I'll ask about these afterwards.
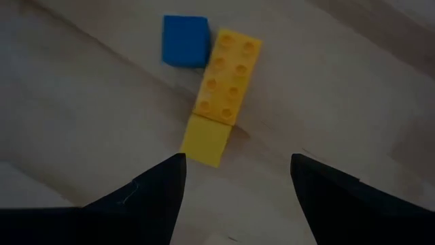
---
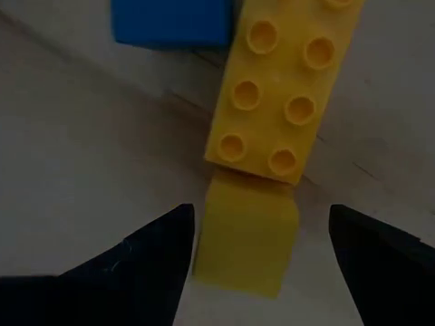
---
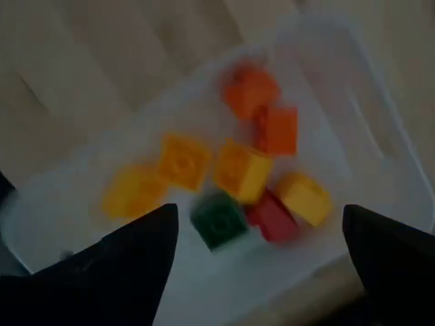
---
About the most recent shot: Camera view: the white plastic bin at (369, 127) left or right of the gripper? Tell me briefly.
That's right.
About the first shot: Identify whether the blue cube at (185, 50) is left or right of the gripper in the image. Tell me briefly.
From what I can see, left.
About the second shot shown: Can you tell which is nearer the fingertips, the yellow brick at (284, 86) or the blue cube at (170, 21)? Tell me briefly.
It's the yellow brick that's closer.
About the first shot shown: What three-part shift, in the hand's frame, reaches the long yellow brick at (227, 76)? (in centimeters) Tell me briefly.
0.4 cm left, 3.1 cm up and 6.4 cm forward in the hand's frame.
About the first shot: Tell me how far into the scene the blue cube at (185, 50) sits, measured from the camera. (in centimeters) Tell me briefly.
About 14.8 cm from the camera.
